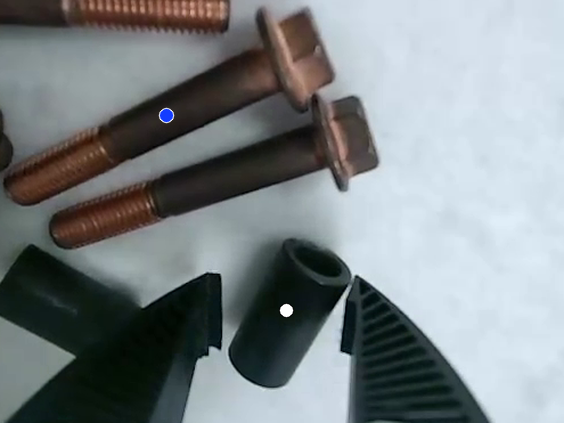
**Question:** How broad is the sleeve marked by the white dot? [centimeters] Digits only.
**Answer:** 1.6

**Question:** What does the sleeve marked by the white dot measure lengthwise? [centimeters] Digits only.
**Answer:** 3.6

